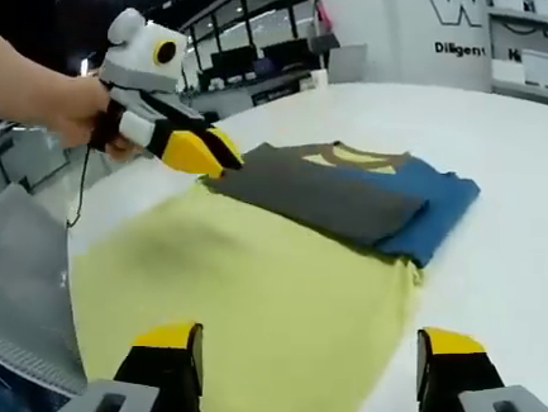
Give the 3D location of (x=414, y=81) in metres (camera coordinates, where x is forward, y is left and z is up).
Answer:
(2.230, -1.383, 1.270)

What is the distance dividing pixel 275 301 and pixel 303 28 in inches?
164.60

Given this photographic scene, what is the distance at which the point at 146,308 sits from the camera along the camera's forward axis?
0.210 metres

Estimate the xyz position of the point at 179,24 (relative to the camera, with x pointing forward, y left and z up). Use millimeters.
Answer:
(4972, 2360, 4201)

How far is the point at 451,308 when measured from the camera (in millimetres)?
142

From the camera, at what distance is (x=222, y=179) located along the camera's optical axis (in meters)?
0.400

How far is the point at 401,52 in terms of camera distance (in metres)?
2.161

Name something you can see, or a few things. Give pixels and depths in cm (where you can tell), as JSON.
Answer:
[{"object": "T-shirt", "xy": [433, 208], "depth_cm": 22.1}, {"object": "template", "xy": [322, 194], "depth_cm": 29.9}, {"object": "grey cloth", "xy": [5, 283]}]

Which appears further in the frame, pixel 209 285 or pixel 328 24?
pixel 328 24

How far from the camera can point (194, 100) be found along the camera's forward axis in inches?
113.98

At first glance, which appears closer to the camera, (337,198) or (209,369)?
(209,369)

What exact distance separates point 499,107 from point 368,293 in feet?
2.420

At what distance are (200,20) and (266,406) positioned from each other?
6.408 meters

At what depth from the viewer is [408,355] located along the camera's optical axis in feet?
0.414

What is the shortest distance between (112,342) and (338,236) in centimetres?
22.9

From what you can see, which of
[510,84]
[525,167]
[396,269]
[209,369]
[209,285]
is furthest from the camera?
[510,84]

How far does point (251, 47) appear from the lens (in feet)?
9.334

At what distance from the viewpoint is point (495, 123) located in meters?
0.410
